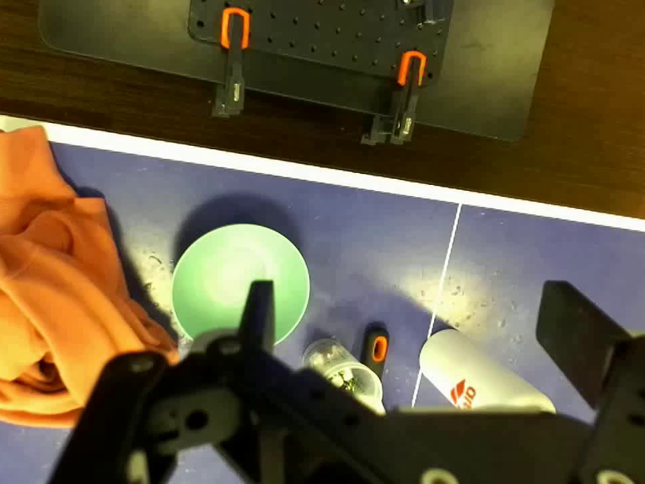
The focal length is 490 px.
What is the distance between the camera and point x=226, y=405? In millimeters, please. about 114 mm
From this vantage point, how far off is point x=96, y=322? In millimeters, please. about 499 mm
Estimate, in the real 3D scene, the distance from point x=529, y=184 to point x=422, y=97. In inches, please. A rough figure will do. about 43 in
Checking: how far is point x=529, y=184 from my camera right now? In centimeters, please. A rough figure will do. about 160 cm
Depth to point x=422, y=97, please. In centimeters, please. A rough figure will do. about 63 cm
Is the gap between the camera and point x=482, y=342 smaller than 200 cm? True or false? true
